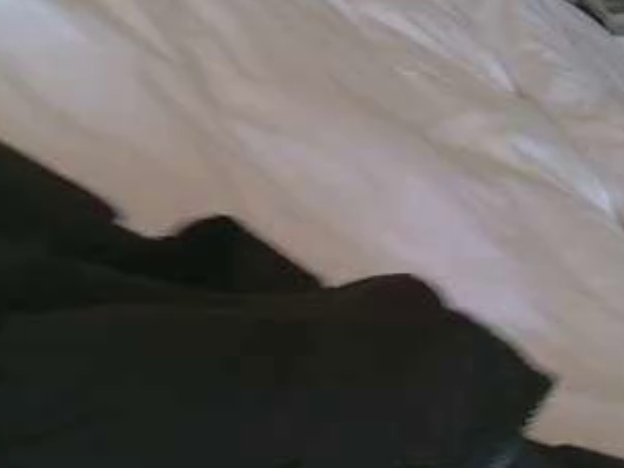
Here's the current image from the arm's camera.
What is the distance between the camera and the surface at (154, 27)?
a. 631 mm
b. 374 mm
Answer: a
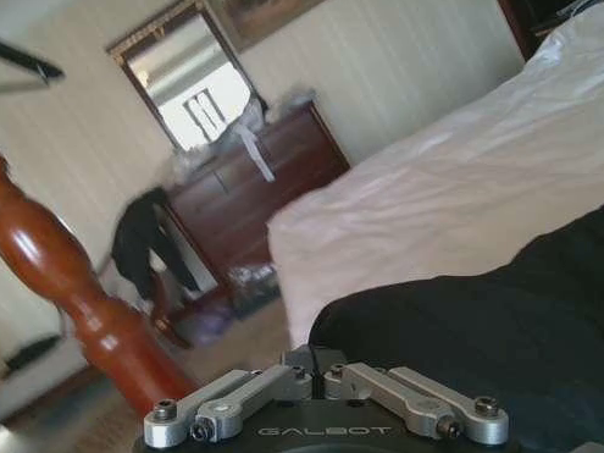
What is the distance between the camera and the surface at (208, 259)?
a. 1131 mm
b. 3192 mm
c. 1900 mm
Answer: b
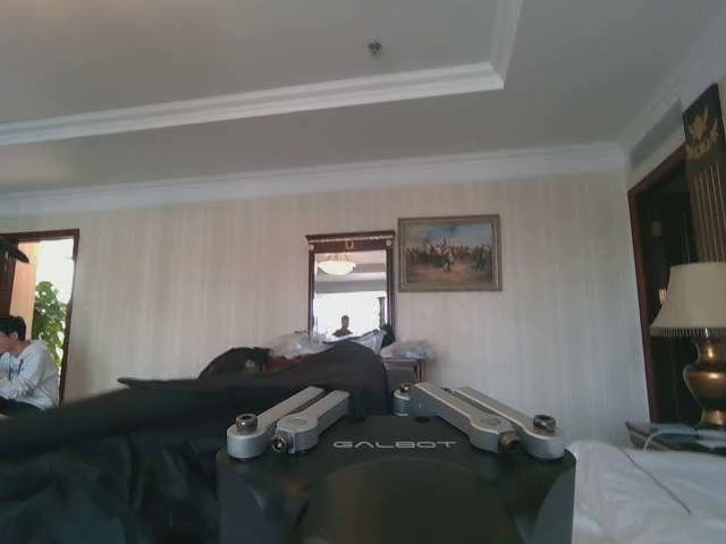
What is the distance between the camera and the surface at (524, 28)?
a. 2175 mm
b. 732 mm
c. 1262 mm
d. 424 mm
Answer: a
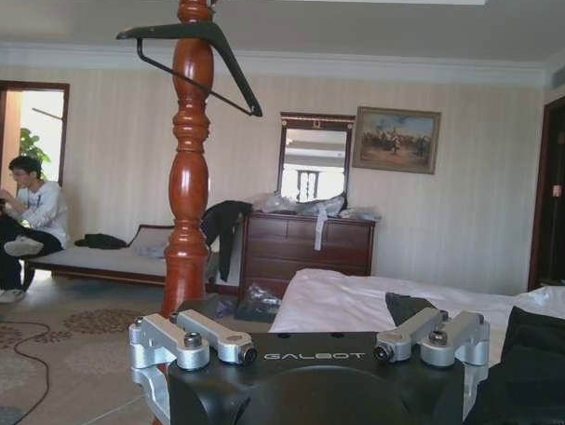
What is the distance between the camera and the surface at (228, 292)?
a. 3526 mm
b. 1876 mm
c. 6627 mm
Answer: a
